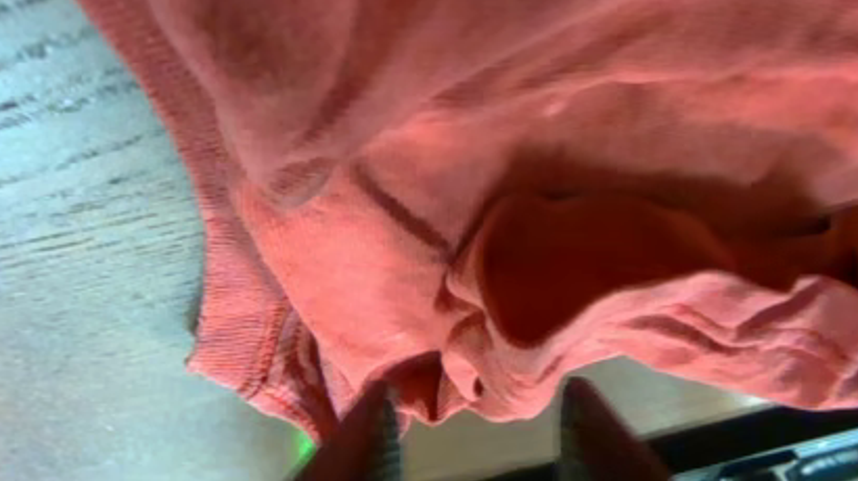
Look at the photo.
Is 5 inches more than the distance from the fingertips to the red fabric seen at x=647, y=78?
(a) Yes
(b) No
a
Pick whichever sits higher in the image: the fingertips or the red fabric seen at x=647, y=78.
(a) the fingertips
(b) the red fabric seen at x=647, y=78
b
